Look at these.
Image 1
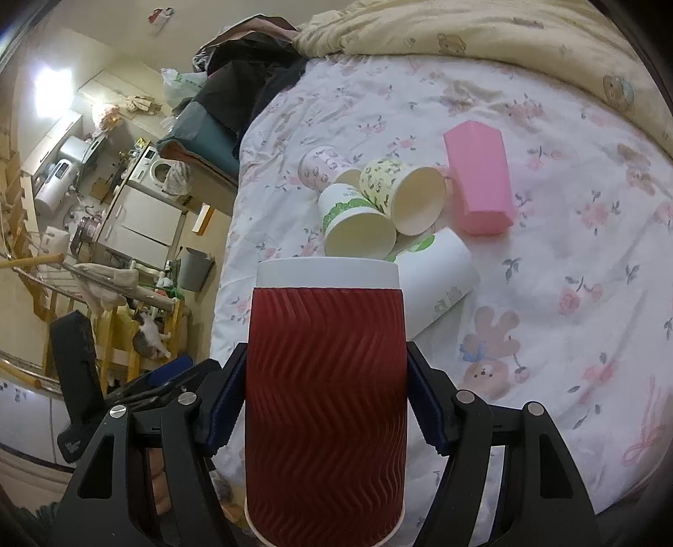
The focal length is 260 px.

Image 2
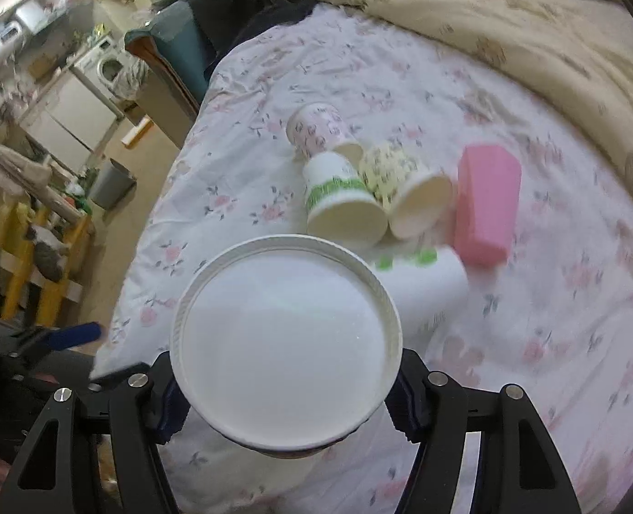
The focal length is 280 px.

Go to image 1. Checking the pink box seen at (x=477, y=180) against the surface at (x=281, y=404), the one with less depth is the surface at (x=281, y=404).
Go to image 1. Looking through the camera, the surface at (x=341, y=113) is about 408 mm away.
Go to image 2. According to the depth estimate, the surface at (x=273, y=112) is 371 mm from the camera.
